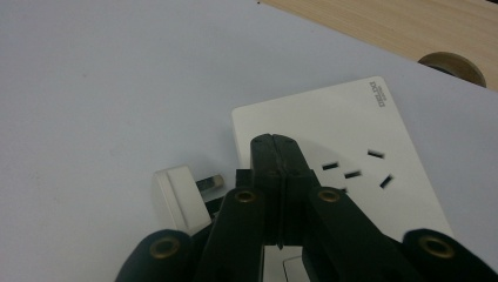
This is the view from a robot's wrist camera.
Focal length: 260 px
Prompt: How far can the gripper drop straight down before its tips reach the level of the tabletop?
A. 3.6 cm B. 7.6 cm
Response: A. 3.6 cm

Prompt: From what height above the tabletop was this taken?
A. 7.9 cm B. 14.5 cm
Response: B. 14.5 cm

